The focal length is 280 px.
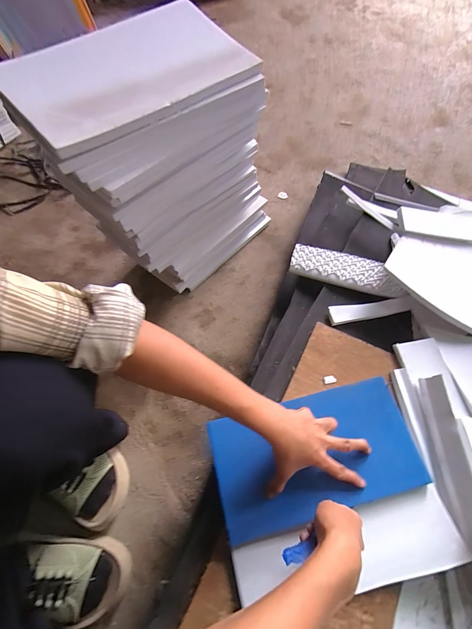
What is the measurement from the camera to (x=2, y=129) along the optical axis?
855 millimetres

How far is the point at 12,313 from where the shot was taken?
0.20m

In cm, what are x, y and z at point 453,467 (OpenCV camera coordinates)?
(29.8, 20.9, 39.0)

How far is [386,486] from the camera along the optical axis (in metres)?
0.39

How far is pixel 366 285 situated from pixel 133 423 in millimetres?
522

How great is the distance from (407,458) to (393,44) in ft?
5.57

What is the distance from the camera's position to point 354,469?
394mm

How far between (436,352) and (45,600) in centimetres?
67.3

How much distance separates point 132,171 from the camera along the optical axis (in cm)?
33.8

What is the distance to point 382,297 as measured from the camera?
549mm

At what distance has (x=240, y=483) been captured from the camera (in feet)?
1.27

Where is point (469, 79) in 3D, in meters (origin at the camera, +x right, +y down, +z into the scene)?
(0.891, -0.899, 1.087)

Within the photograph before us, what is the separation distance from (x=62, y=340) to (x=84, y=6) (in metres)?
1.42

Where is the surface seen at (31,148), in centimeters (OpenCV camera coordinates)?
(-61.8, -50.3, 86.2)

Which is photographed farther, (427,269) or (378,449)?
(427,269)

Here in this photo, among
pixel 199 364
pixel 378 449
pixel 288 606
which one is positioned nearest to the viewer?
pixel 288 606

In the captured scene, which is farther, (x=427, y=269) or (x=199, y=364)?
(x=427, y=269)

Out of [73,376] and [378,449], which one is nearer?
[73,376]

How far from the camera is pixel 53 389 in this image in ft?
0.71

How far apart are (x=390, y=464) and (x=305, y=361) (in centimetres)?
18.6

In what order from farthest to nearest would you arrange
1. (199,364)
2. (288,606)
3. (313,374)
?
1. (313,374)
2. (199,364)
3. (288,606)

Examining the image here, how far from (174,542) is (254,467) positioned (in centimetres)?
20.8

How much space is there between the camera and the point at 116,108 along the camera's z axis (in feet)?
1.04
